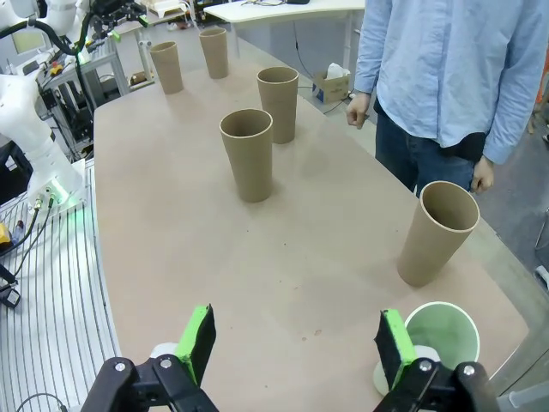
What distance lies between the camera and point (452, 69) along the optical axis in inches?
20.46

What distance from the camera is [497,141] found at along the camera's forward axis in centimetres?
56.5

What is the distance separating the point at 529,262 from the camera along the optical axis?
4.606 feet

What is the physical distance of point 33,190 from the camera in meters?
0.74

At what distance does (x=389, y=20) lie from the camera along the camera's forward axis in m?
0.60

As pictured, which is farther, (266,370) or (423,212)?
(266,370)

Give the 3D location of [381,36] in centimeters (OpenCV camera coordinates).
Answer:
(27.9, -47.2, 67.5)

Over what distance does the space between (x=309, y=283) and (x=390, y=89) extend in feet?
1.76

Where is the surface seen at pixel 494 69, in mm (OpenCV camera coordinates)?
(467, -311, 479)

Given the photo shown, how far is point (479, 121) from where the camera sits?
578 millimetres

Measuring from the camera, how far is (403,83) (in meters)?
0.64

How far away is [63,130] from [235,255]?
229.8 cm

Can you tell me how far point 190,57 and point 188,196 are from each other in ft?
11.70

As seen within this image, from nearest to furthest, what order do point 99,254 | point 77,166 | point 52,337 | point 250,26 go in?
1. point 52,337
2. point 99,254
3. point 77,166
4. point 250,26

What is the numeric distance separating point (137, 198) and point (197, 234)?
0.18 m

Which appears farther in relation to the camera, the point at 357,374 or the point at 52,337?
the point at 52,337

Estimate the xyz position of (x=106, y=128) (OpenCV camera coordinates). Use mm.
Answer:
(-513, -270, 815)

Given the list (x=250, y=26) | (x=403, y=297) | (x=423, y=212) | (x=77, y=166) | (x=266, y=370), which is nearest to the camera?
(x=423, y=212)

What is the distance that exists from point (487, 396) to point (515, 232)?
2.12 m

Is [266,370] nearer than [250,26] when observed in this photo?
Yes

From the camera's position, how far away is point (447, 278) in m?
0.46

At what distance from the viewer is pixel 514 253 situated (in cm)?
145.7

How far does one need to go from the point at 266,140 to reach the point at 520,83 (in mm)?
559
